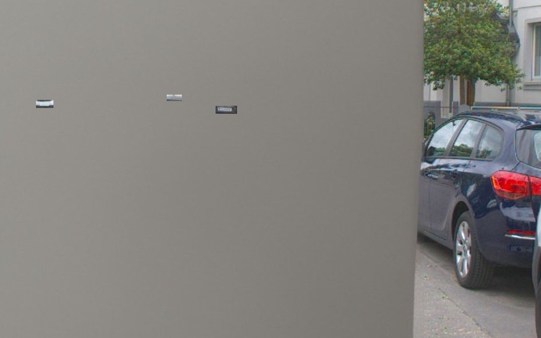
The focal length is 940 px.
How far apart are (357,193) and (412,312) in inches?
326

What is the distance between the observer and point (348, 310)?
714 cm

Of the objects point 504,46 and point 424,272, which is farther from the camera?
point 504,46

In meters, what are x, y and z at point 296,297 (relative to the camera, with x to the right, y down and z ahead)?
(0.20, 0.96, 7.49)

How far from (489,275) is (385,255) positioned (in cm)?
180

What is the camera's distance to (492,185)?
791cm

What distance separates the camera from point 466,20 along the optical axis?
1071 inches

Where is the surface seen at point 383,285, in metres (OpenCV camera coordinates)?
(0.95, 0.93, 8.05)

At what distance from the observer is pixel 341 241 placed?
10356 mm

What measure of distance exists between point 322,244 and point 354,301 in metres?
2.86

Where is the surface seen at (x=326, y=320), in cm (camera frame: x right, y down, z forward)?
(39, 102, 675)

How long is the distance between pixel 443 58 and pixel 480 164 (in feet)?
62.9

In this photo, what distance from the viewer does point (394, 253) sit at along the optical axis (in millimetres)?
9831

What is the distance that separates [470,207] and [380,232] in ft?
8.86

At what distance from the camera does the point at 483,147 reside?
860 cm

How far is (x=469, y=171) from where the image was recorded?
863cm

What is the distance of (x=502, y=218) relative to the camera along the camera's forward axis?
768 cm

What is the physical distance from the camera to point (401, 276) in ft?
28.3

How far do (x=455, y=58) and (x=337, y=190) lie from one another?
12432mm
